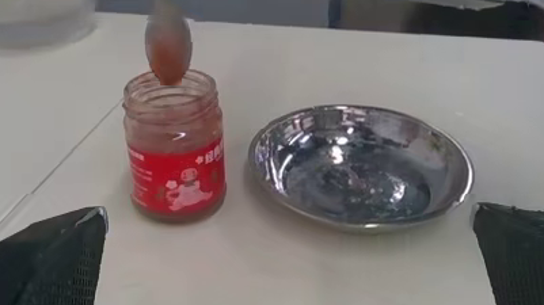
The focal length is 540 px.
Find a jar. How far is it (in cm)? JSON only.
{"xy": [172, 124], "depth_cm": 28.9}
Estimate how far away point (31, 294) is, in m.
0.067
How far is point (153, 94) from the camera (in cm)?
29.5
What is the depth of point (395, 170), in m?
0.362
